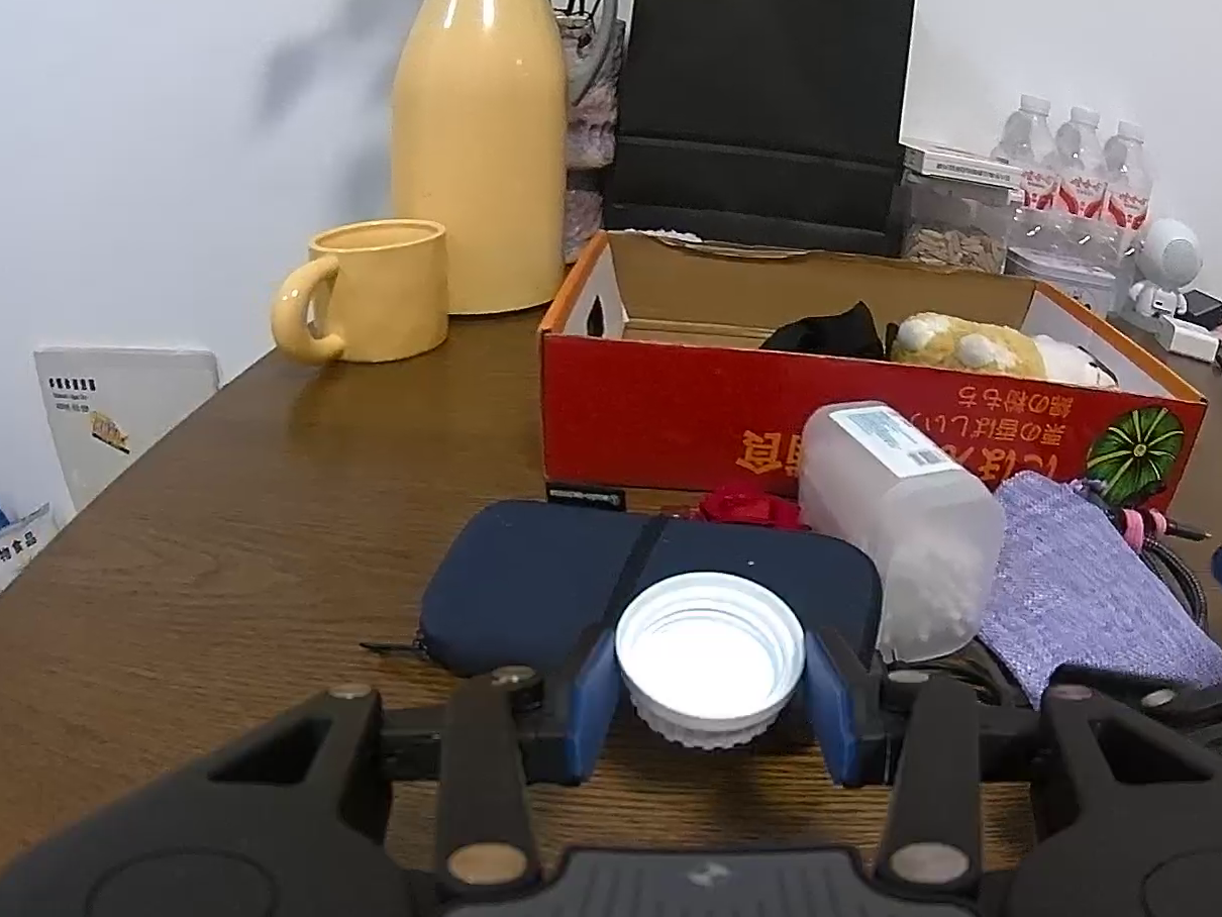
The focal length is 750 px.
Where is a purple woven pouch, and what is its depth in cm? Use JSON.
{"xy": [1095, 597], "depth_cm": 25.8}
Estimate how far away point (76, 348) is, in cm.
82.2
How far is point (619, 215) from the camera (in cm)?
66.6
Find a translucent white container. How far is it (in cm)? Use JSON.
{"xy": [901, 515], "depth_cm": 22.7}
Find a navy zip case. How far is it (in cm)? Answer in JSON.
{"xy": [548, 581], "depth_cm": 21.7}
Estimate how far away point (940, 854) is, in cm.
6.1
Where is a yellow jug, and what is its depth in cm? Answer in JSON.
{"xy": [477, 140], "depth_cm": 47.3}
